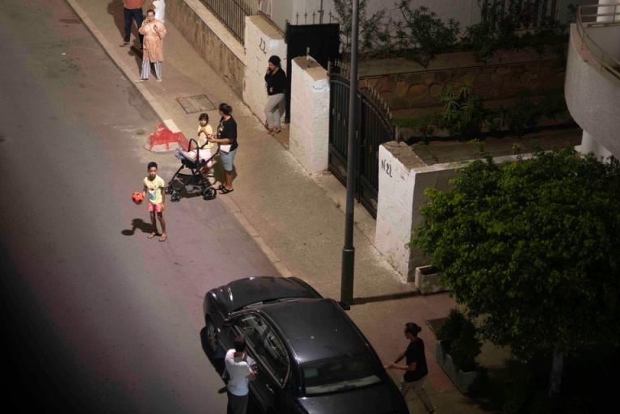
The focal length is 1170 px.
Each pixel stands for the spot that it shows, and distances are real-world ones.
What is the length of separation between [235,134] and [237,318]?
240 inches

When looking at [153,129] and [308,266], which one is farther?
[153,129]

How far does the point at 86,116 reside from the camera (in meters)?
24.9

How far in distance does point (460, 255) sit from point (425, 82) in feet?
38.6

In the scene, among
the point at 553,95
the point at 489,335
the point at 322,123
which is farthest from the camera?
the point at 553,95

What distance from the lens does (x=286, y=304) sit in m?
16.1

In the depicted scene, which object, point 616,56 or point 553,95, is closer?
point 616,56

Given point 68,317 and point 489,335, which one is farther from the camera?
point 68,317

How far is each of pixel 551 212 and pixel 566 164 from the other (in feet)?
4.16

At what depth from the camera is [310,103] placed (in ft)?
74.2

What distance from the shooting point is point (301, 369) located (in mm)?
14844

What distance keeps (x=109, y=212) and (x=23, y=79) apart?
21.7ft

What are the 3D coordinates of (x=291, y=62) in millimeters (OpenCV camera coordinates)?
(-378, -2929, 23804)

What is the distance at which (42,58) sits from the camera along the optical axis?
27562mm

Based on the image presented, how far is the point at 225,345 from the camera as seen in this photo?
16466 millimetres

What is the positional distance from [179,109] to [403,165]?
8191mm

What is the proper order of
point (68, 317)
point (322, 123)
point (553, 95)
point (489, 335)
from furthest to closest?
1. point (553, 95)
2. point (322, 123)
3. point (68, 317)
4. point (489, 335)

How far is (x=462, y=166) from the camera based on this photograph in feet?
59.3

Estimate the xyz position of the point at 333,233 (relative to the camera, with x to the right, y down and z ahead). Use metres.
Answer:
(0.42, 0.47, 21.06)

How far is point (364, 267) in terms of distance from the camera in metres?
19.9

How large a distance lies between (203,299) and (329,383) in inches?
168

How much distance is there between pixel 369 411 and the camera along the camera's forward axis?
14.5 m

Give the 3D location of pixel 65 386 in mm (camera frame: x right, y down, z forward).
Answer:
(-3417, 2518, 16274)
